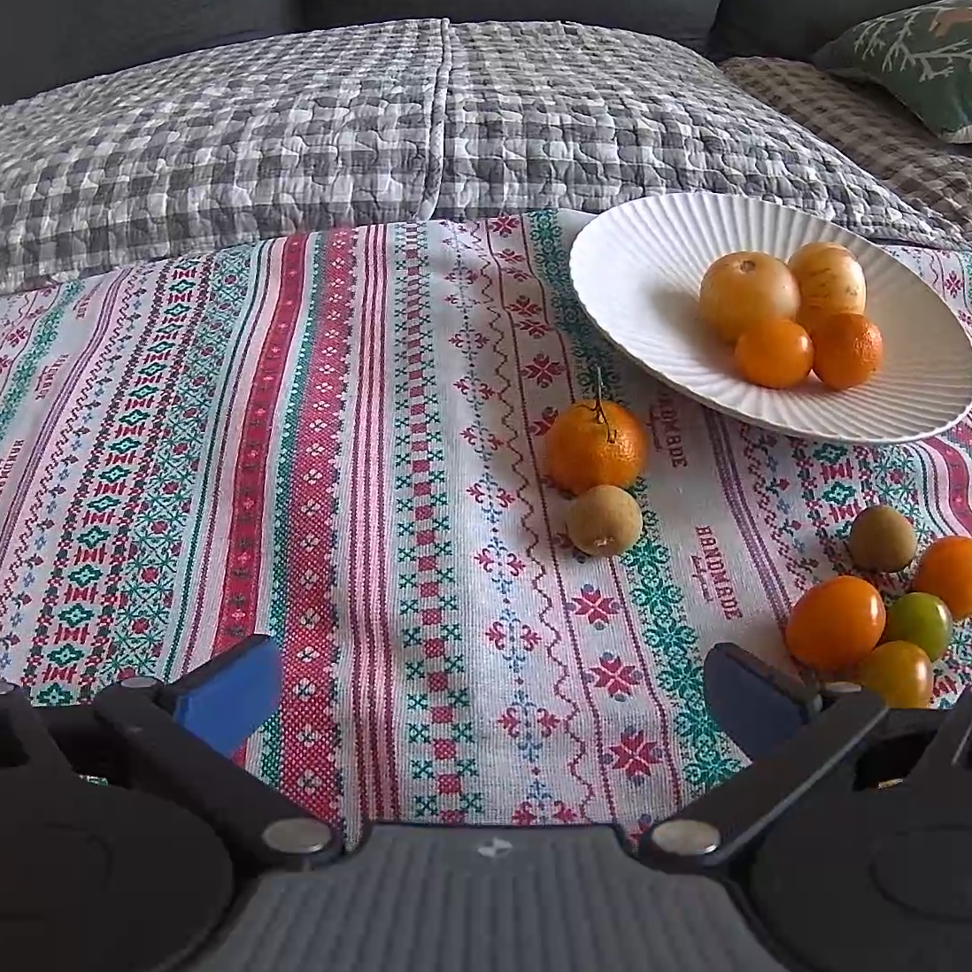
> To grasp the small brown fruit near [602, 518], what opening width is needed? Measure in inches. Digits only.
1.1
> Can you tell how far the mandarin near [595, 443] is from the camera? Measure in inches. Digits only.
9.3
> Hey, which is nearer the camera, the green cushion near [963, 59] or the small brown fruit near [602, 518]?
small brown fruit
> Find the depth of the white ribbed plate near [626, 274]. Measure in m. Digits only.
0.315
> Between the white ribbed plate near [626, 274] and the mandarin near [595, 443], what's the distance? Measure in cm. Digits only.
12.5
